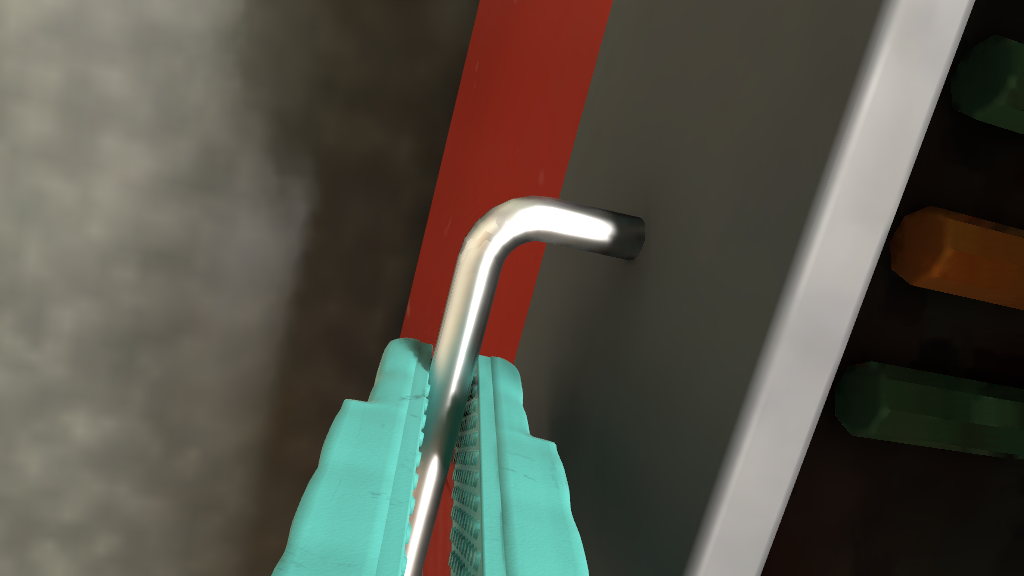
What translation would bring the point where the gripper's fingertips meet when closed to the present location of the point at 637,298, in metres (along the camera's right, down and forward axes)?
(0.044, -0.024, -0.027)

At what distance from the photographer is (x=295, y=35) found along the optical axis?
2.855 feet

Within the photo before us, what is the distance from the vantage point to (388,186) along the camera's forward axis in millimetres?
942

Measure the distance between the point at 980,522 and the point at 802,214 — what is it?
9.18 inches

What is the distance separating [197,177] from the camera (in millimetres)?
887

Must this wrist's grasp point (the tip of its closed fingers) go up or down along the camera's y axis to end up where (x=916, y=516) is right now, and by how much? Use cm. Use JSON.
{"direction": "down", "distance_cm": 5.5}

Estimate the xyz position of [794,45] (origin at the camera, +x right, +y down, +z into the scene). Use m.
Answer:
(0.048, -0.042, 0.140)

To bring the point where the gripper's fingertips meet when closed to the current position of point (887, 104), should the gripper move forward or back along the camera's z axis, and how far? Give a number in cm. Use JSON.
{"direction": "back", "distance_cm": 8.2}

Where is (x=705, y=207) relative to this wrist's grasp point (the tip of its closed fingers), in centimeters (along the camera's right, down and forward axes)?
(5.4, -4.2, -4.8)

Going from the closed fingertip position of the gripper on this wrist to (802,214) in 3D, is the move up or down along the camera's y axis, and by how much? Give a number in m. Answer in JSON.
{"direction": "up", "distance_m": 0.038}

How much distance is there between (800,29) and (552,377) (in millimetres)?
110

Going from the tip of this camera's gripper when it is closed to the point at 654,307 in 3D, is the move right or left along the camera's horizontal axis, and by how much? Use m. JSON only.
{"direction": "right", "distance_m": 0.047}

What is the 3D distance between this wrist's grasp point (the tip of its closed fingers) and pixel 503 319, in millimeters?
356

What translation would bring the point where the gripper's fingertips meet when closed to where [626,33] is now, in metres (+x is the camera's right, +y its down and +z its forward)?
(0.047, -0.092, 0.005)

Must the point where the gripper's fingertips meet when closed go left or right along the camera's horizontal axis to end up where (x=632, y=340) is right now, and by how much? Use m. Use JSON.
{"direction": "right", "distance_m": 0.043}

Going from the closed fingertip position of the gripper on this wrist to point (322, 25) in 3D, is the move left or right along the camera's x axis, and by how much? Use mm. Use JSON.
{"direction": "left", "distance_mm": 186}

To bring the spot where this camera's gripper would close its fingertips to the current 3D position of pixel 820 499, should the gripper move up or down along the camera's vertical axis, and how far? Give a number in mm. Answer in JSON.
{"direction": "down", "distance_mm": 45}

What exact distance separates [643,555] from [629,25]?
13.0cm

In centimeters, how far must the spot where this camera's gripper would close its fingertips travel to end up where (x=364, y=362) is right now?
81.1

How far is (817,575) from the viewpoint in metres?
0.287
